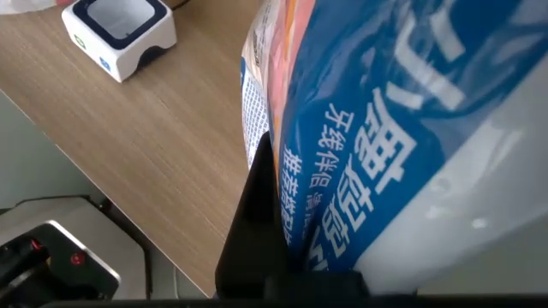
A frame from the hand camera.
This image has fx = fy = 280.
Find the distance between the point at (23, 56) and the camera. 0.368 m
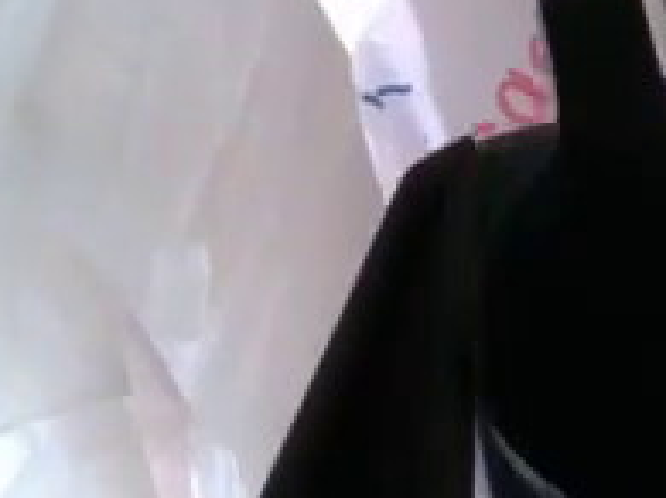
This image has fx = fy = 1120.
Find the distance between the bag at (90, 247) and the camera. 0.387 m
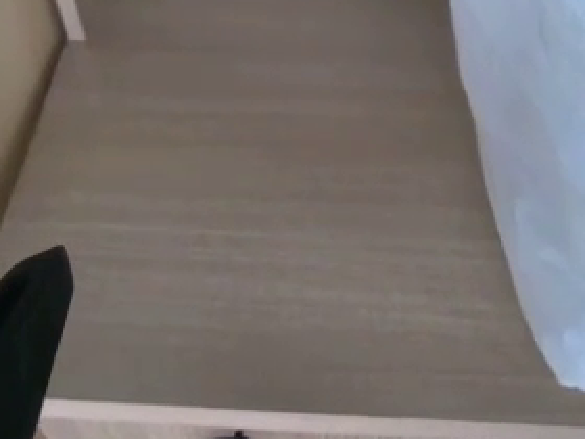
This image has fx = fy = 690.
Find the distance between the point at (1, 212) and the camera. 0.513 m
